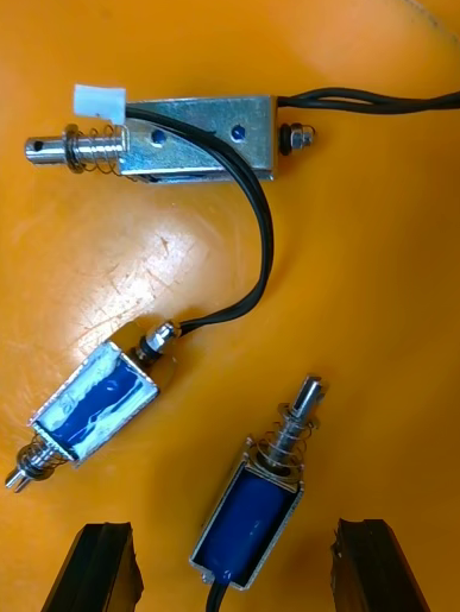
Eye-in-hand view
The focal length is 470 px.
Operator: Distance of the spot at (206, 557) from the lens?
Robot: 10.6 cm
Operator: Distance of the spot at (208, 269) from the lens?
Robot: 10.7 cm
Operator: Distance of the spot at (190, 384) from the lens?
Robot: 11.2 cm
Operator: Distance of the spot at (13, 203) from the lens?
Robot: 11.2 cm
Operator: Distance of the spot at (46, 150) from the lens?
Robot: 9.7 cm
